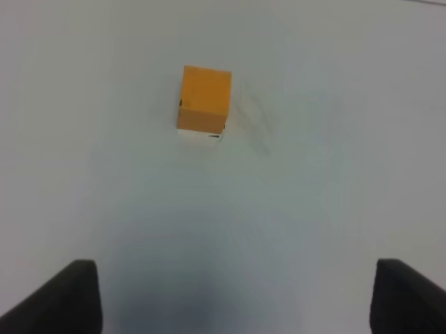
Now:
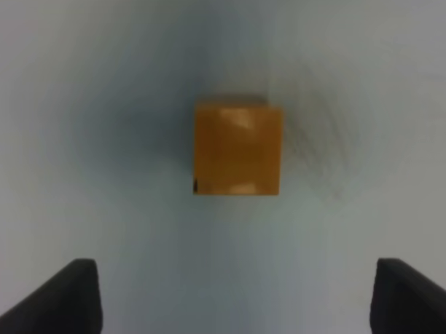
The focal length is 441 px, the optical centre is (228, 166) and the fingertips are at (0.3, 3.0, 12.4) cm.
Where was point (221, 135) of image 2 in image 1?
[197, 79]
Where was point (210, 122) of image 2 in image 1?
[192, 72]
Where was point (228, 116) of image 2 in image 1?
[202, 71]
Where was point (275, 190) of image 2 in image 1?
[226, 111]
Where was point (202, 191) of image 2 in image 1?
[184, 104]
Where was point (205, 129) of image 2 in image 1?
[188, 75]
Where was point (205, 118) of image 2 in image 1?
[190, 70]
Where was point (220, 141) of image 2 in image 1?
[196, 82]
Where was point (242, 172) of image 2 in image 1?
[208, 98]
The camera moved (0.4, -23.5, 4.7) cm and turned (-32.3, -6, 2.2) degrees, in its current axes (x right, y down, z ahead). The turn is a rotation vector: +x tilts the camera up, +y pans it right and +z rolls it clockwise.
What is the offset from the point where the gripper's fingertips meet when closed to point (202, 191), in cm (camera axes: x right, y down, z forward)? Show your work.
In image 1: (184, 104)
Lens distortion: small
Corrected for the turn = (184, 104) rotated by (32.3, 6, -2.2) degrees = (217, -205)
Disparity in y = -205 - 191 = -396 px
Pixels from centre = -205 - 166 = -371 px
Depth = (focal length × move down - pixels from centre × move ahead) / disparity = (441 × (-23.5) - (-371) × 4.7) / (-396) = (-10363.5 - (-1743.7)) / (-396) = -8619.8 / (-396) = 21.8 cm
Right of the camera = (x - centre x) × depth / focal length = (202 - 228) × 21.8 / 441 = -1.3 cm
Down from the camera = (y - centre y) × depth / focal length = (191 - 166) × 21.8 / 441 = 1.2 cm
Offset = (right, down, depth) - fingertips = (-1.3, 1.2, 21.8) - (0.3, 3.0, 12.4) = (-1.6, -1.8, 9.4) cm
Would the fingertips close on that exact spot? no
